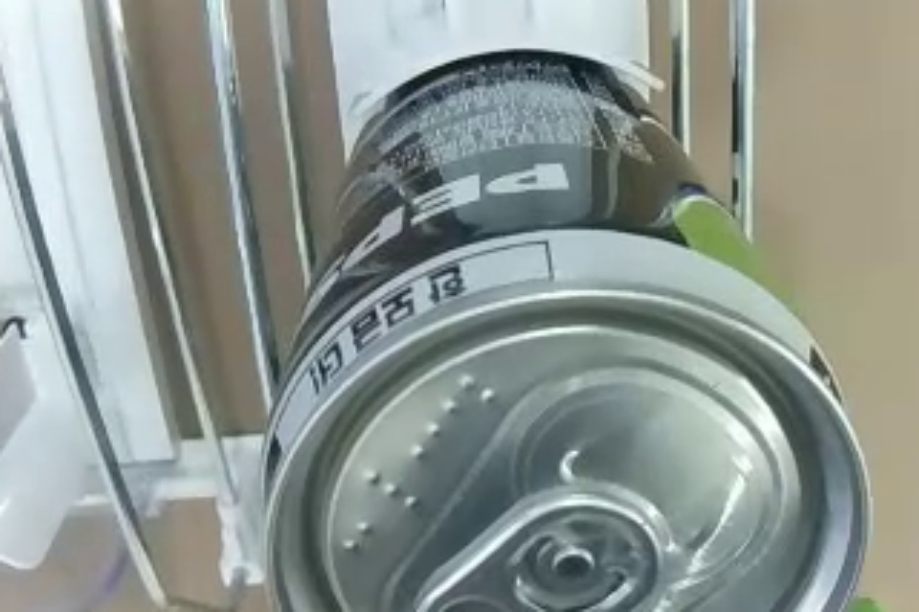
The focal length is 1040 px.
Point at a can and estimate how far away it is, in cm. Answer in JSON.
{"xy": [570, 478], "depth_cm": 8.8}
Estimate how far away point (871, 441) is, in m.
0.265
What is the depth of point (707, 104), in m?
0.221
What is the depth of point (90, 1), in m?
0.197
